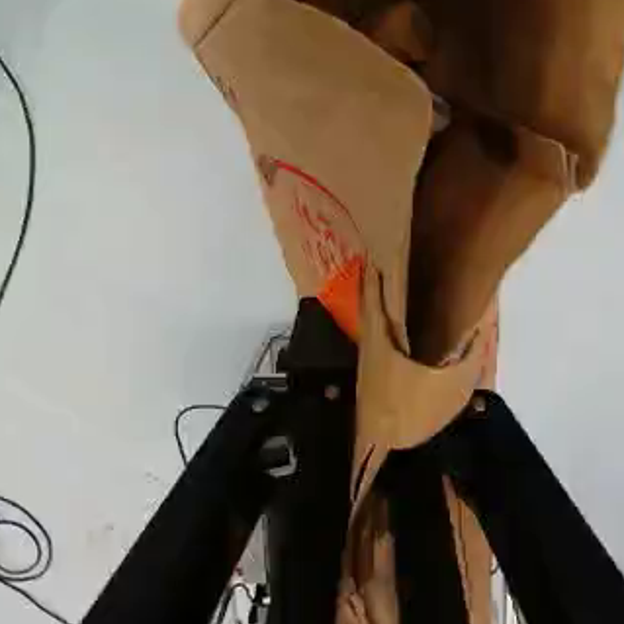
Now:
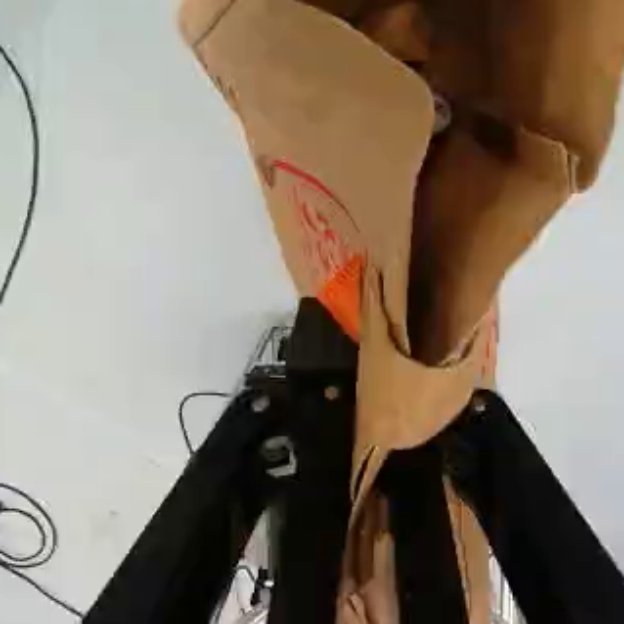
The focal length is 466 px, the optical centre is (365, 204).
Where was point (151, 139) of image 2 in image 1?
[149, 147]
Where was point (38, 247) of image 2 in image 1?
[34, 256]
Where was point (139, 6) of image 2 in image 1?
[137, 14]
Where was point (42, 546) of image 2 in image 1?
[37, 559]
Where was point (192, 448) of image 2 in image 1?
[189, 460]
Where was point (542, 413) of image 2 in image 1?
[545, 424]
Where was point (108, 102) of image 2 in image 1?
[106, 110]
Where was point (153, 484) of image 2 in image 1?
[150, 496]
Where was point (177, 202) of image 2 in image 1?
[174, 210]
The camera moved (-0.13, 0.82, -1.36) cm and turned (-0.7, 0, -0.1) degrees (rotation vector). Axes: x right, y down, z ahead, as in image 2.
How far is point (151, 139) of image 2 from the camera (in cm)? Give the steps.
Match in image 1: (149, 147)
Lens distortion: small
Corrected for the turn = (149, 147) rotated by (0.7, 0, 0.1) degrees = (149, 141)
Parallax in x = 149 - 151 = -2 px, too small to triangulate
Depth ≈ 130.6 cm
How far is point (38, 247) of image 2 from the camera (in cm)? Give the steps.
Match in image 1: (34, 256)
Lens distortion: small
Corrected for the turn = (34, 256) rotated by (0.7, 0, 0.1) degrees = (34, 250)
Parallax in x = 34 - 38 = -4 px, too small to triangulate
Depth ≈ 136.2 cm
